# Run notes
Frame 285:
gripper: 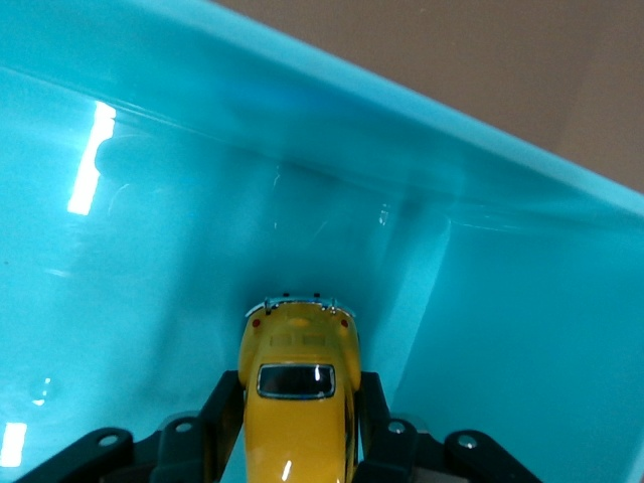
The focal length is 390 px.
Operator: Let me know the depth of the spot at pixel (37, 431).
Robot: ~15.3 cm
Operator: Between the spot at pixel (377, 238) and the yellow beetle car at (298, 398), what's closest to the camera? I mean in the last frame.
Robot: the yellow beetle car at (298, 398)
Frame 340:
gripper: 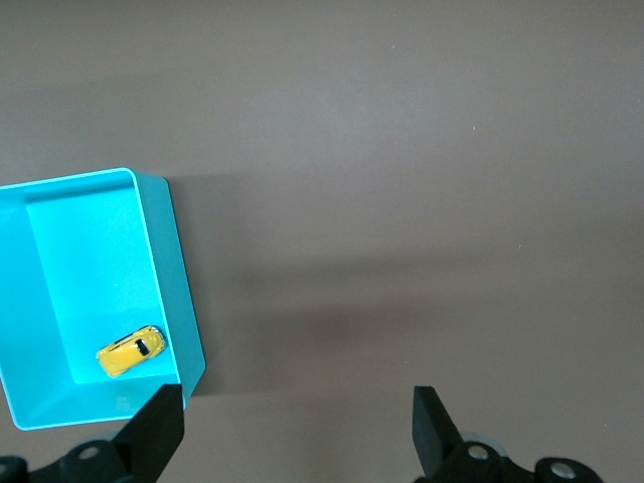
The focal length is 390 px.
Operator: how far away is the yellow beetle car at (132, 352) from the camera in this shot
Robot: ~56.8 cm
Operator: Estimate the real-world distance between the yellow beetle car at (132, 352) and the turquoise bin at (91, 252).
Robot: ~16.0 cm
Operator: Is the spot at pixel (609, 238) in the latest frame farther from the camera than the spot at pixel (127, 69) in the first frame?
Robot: yes
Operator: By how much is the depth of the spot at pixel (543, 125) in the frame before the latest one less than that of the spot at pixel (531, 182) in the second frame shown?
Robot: 33.7 cm
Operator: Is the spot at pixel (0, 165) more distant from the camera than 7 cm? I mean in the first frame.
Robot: yes
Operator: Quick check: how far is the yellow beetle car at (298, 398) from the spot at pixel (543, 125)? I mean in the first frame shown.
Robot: ~17.3 cm
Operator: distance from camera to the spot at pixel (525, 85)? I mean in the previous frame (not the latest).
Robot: ~18.4 cm
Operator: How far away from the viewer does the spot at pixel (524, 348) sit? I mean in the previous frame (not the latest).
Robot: ~14.3 cm
